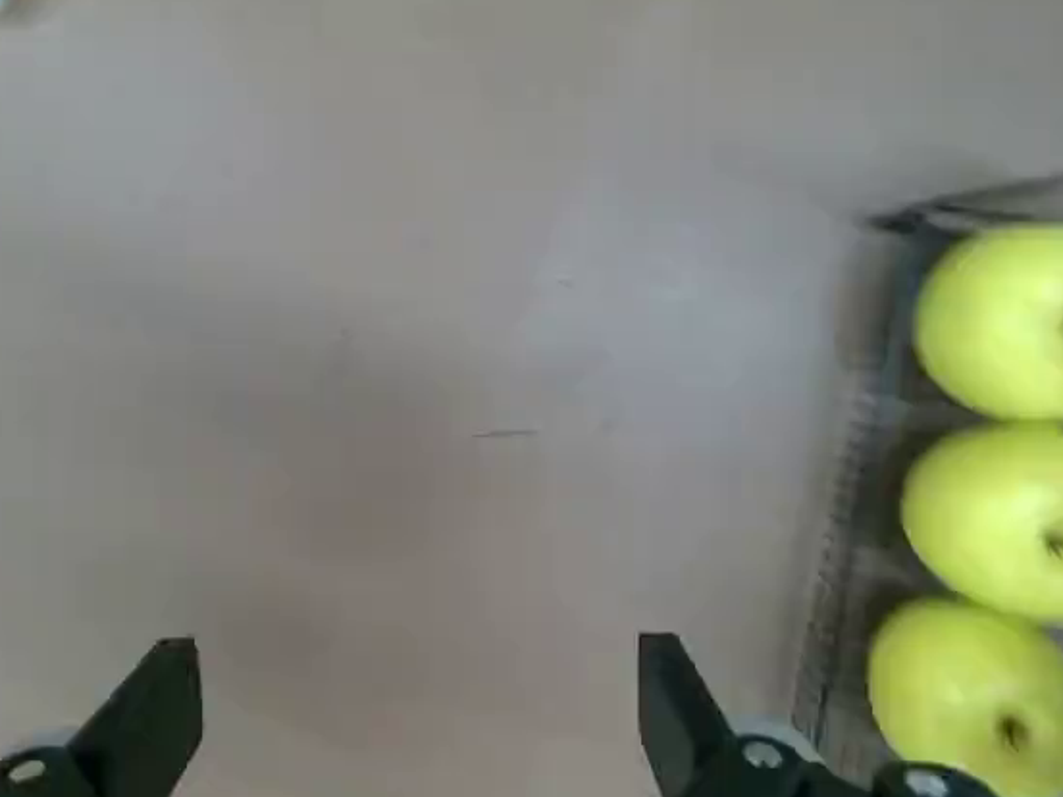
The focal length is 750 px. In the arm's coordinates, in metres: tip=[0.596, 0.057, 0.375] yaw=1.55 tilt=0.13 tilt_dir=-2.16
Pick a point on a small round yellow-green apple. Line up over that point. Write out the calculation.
Small round yellow-green apple: pixel (992, 491)
Going straight down, the gripper lands at: (515, 434)
Gap right in the picture ≈ 0.259 m
Gap up in the picture ≈ -0.019 m
Picture right, in the arm's axes = (cos(yaw), sin(yaw)) = (cos(1.55), sin(1.55)) = (0.021, 1.000)
Picture up, in the arm's axes = (-sin(yaw), cos(yaw)) = (-1.000, 0.021)
Move = gap right × picture right + gap up × picture up = 0.259 × (0.021, 1.000) + (-0.019) × (-1.000, 0.021) = (0.024, 0.259) m
Target = tip + move = (0.596, 0.057) + (0.024, 0.259) = (0.620, 0.316) m
Distance to move = √(0.024² + 0.259²) = 0.260 m
Lined up before the move (within 0.02 m)? 0.260 ≥ 0.02, so no
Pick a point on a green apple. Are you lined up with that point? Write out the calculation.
Green apple: pixel (996, 326)
Going straight down, the gripper lands at: (515, 434)
Gap right in the picture ≈ 0.258 m
Gap up in the picture ≈ 0.069 m
Picture right, in the arm's axes = (cos(yaw), sin(yaw)) = (cos(1.55), sin(1.55)) = (0.021, 1.000)
Picture up, in the arm's axes = (-sin(yaw), cos(yaw)) = (-1.000, 0.021)
Move = gap right × picture right + gap up × picture up = 0.258 × (0.021, 1.000) + 0.069 × (-1.000, 0.021) = (-0.064, 0.259) m
Target = tip + move = (0.596, 0.057) + (-0.064, 0.259) = (0.532, 0.316) m
Distance to move = √((-0.064)² + 0.259²) = 0.267 m
Lined up (within 0.02 m)? 0.267 ≥ 0.02, so no
